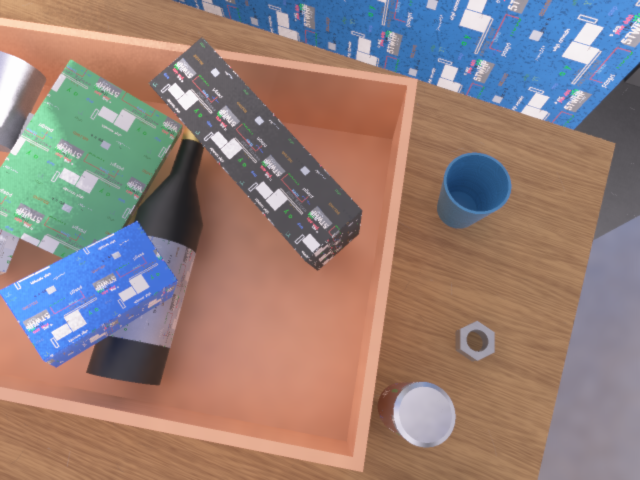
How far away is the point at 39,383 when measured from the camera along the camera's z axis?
19.97 inches

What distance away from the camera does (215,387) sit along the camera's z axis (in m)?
0.529

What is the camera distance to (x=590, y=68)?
71.2 centimetres

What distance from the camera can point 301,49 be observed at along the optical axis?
26.40 inches

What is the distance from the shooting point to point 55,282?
0.398m

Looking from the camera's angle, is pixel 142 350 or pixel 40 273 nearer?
pixel 40 273

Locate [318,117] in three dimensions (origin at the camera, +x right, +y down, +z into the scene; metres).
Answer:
(-0.002, -0.159, 0.604)

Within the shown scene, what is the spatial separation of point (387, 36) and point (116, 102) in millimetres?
495

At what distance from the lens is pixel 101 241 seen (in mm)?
422

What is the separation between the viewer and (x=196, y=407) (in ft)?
1.716

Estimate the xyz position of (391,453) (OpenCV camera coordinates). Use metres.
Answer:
(0.079, 0.234, 0.510)

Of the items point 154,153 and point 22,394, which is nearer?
point 22,394

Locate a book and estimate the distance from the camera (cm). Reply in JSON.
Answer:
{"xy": [82, 163], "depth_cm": 50.9}

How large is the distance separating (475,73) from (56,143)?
0.664 m

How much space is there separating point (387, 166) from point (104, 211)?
0.348 meters

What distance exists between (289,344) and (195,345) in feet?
0.361

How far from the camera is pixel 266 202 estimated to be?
0.400 m

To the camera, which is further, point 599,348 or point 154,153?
point 599,348

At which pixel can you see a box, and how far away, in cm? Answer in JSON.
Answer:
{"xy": [90, 294], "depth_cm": 40.5}
